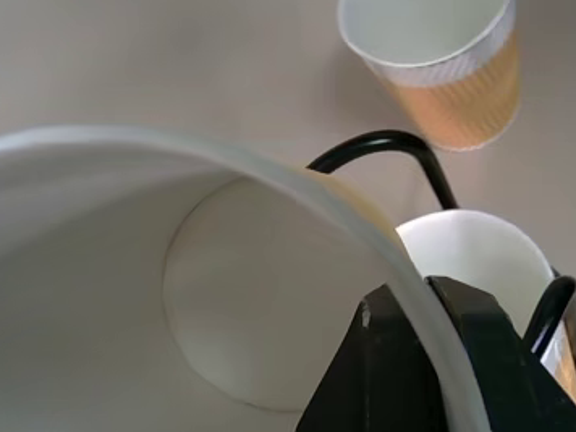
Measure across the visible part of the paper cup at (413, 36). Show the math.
Actual size ≈ 6.9 cm
Edge pixels: (344, 39), (515, 33)
Size in the image = √((515 - 344)² + (39 - 33)²) = 171 px
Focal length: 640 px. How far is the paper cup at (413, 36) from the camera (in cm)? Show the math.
Distance from the camera = focal length × actual size / size in the image = 640 × 6.9 / 171 = 25.8 cm
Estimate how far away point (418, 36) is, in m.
0.284
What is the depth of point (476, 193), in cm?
30.7
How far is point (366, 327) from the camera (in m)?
0.070
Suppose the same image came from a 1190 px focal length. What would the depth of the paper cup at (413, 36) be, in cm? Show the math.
Distance from the camera = focal length × actual size / size in the image = 1190 × 6.9 / 171 = 48.0 cm
